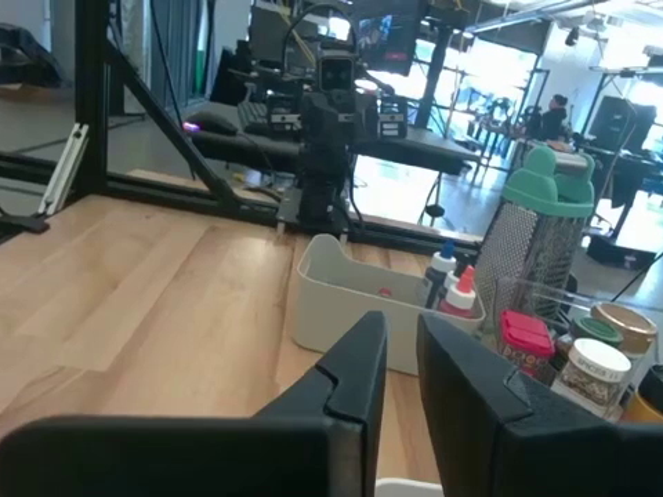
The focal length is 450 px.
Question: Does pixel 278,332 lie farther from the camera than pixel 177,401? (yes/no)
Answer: Yes

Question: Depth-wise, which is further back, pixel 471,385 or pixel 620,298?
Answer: pixel 620,298

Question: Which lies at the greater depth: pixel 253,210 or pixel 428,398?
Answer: pixel 253,210

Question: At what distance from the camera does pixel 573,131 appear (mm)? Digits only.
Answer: 4350

